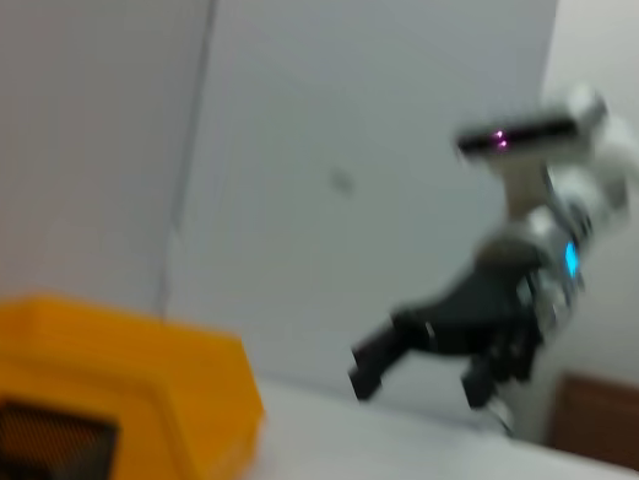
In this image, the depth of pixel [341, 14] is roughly 87.8cm.
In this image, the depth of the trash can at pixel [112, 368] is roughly 47.1cm.
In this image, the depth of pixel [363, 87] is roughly 87.3cm.
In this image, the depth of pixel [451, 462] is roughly 73.2cm.
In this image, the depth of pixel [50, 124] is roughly 66.2cm.
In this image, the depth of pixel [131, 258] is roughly 84.9cm.
